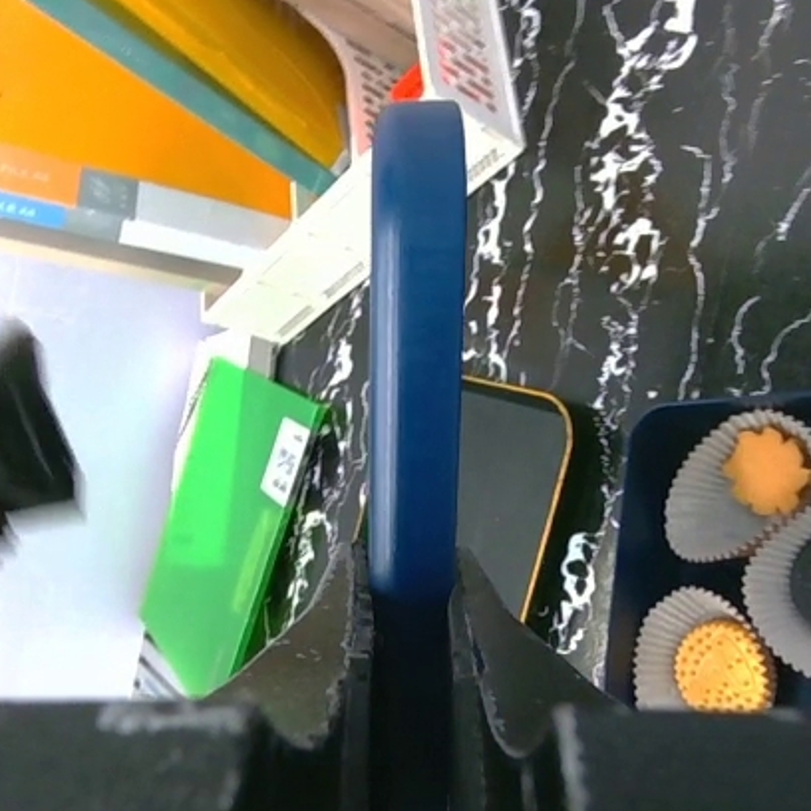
Between the orange cookie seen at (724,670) and the image centre, which has the smaller pixel x-coordinate, the object or the centre?
[A] the object [B] the centre
B
Cutting the print down the middle and keeping only the right piece, would you still have most of the orange cookie?
[A] yes [B] no
A
